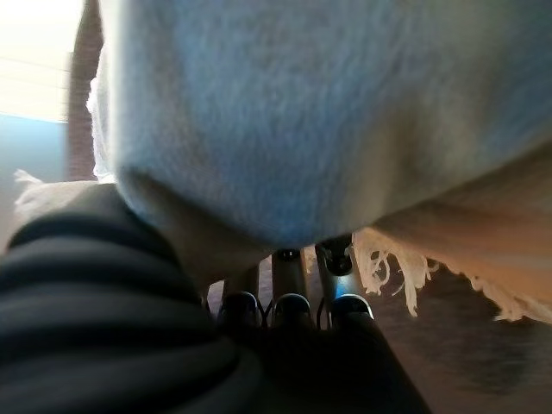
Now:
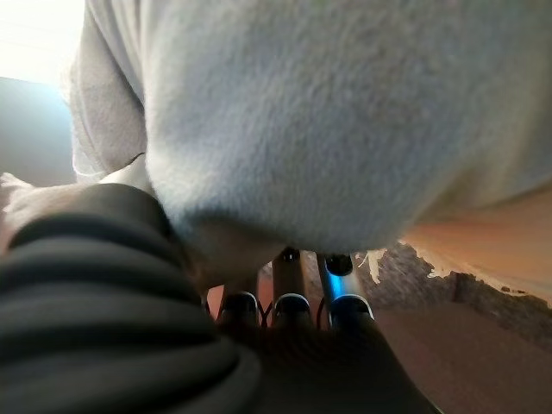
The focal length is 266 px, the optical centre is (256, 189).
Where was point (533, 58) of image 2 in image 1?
out of view
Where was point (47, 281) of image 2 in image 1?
on the gripper
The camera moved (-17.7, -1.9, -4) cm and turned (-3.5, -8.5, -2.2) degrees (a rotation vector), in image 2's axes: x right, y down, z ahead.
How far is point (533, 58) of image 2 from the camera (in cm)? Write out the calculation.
Match in image 1: out of view, so can't triangulate
Estimated depth ≈ 5.0 cm
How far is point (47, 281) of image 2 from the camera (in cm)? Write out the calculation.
Match in image 1: it moves with the camera, so can't triangulate
Estimated depth ≈ 4.4 cm
